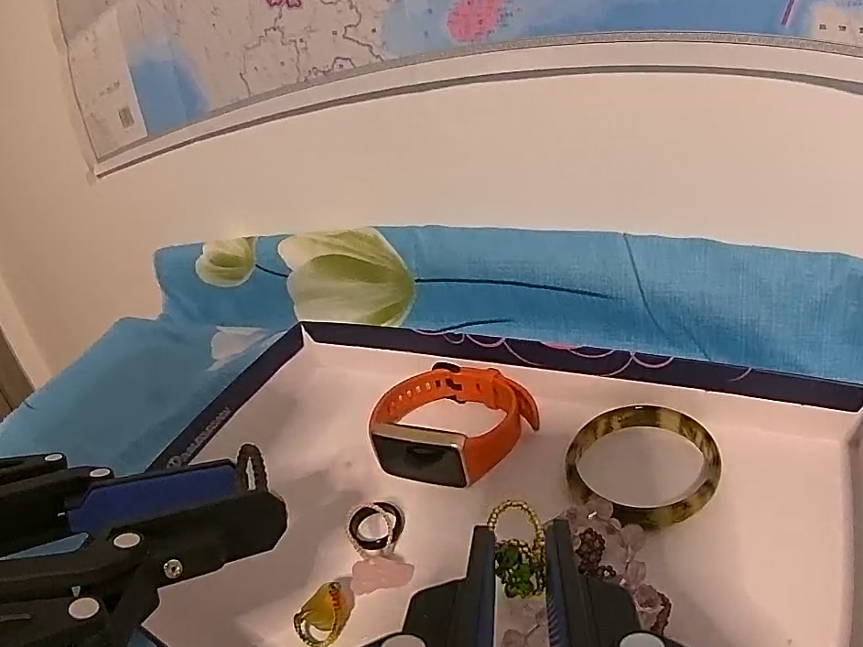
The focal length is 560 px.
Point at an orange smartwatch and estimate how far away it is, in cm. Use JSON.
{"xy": [418, 455], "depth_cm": 22.3}
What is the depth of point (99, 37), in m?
0.339
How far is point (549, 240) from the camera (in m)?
0.311
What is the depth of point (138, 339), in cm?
40.0
